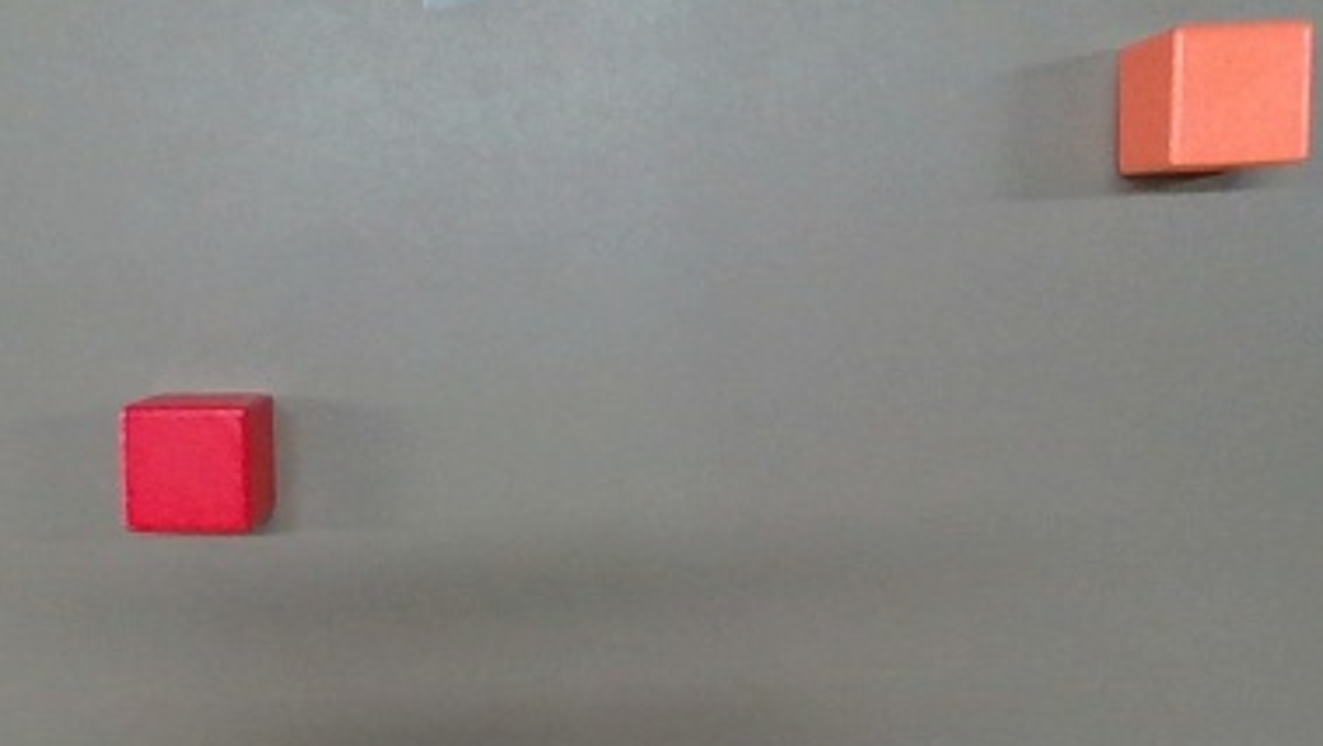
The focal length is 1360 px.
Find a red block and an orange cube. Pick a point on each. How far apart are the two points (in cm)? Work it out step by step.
Red block: at (201, 453), depth ≈ 51.4 cm
Orange cube: at (1219, 96), depth ≈ 48.3 cm
Offset in the image plane ≈ 39.2 cm
Depth offset = 51.4 − 48.3 = 3.1 cm
Distance = √(offset in the image plane² + depth offset²) = √(39.2² + 3.1²) = 39.3 cm
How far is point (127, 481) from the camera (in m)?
0.517
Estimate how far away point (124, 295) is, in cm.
55.8
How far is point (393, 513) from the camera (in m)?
0.567
